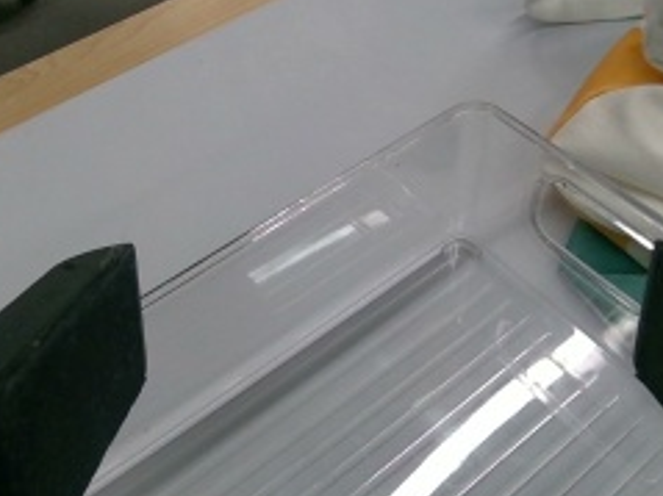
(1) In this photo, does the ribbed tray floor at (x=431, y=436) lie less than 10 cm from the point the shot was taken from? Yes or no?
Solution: No.
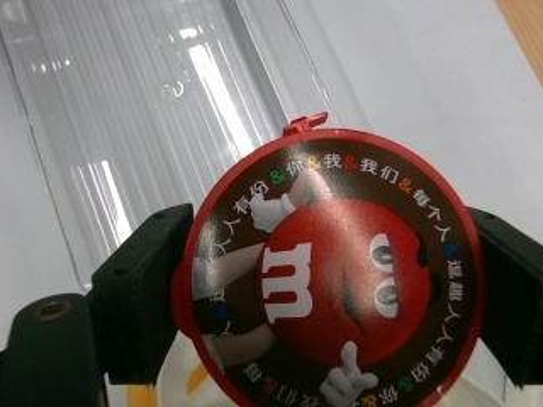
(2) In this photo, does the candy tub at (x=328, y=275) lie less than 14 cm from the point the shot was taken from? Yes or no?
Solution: Yes.
